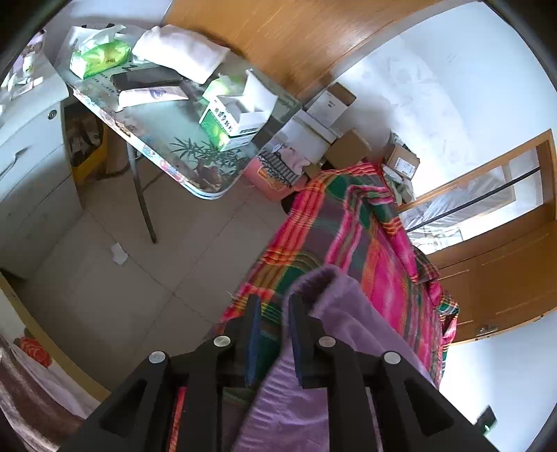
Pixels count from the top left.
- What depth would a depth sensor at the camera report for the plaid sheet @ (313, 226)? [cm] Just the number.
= 27.3
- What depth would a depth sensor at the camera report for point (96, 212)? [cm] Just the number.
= 64.7
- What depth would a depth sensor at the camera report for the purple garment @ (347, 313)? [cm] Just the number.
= 20.3
